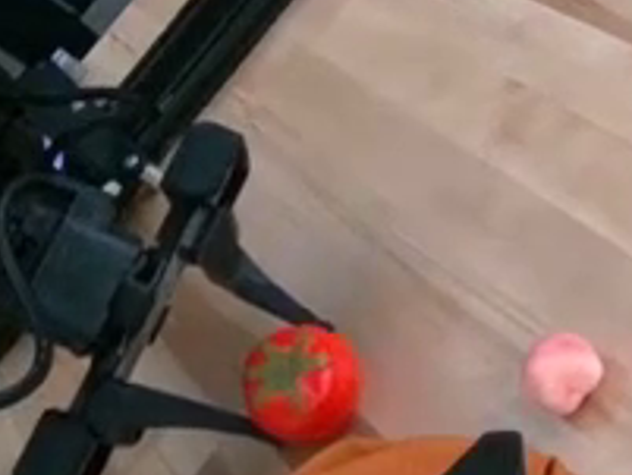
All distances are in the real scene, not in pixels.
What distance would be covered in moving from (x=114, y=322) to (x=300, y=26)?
297 mm

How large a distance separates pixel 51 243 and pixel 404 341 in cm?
16.3

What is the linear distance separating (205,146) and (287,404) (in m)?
0.130

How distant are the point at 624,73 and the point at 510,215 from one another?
0.292 ft

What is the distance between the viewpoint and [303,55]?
0.666 metres

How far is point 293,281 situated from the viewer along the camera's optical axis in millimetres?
567

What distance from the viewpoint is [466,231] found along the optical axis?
0.501 m

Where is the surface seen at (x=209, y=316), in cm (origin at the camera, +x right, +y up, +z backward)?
(-5.8, -4.6, -60.0)

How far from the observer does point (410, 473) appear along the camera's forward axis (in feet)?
1.365

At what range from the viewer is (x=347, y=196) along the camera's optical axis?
1.878 feet

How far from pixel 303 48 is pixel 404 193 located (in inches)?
6.61

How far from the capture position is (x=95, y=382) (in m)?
0.463

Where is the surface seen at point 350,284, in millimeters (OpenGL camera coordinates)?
(20, -25, -537)

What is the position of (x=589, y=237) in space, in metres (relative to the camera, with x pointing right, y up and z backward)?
(0.125, 0.000, -0.450)

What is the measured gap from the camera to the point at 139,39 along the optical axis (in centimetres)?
81.5

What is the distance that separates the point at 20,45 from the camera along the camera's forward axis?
1164 mm

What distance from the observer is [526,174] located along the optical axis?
49.4cm
